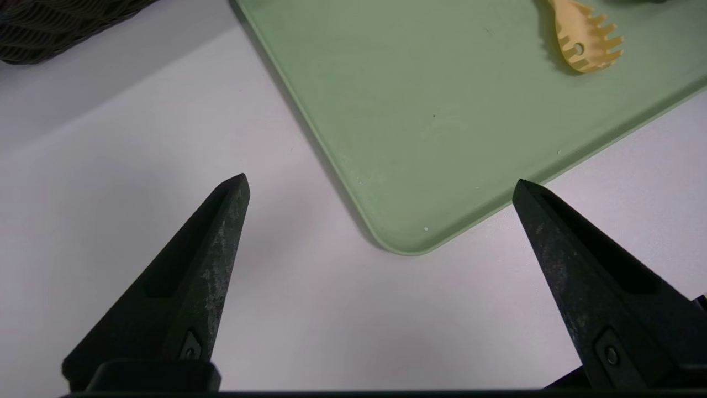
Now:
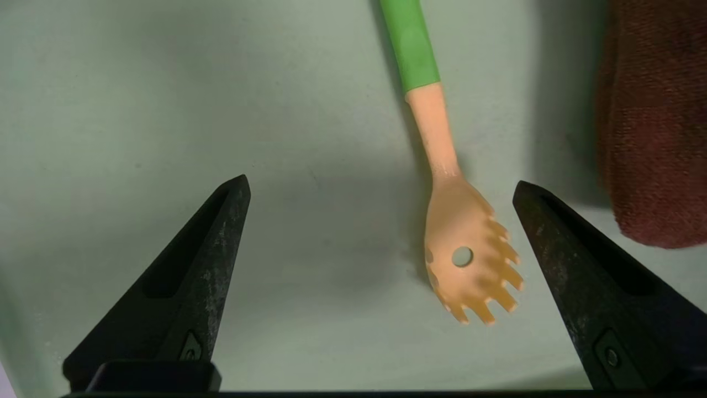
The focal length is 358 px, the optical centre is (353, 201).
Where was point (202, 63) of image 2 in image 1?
out of view
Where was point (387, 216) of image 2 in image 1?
[528, 41]
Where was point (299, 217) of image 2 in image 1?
[480, 54]
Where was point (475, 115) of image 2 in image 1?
out of view
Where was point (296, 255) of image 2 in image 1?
[485, 76]
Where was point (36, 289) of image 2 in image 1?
[335, 140]
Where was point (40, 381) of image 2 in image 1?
[347, 200]
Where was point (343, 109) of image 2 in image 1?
out of view
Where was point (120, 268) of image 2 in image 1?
[384, 113]
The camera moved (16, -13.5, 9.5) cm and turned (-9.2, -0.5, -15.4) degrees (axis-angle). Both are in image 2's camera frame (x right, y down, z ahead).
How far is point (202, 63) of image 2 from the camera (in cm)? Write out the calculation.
Match in image 1: out of view, so can't triangulate
Depth by eye ≈ 15.5 cm
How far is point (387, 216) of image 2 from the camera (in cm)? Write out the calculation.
Match in image 1: (528, 41)
Lens distortion: small
With the camera's turn undone = (528, 41) rotated by (9.2, 0.5, 15.4) degrees = (593, 25)
Parallax in x = 593 - 387 = 206 px
Pixels from centre = 593 - 353 = 240 px
Depth = (focal length × move right - pixels from centre × move ahead) / parallax = (358 × 16 - 240 × 9.5) / 206 = (5728 - 2280) / 206 = 3448 / 206 = 16.7 cm
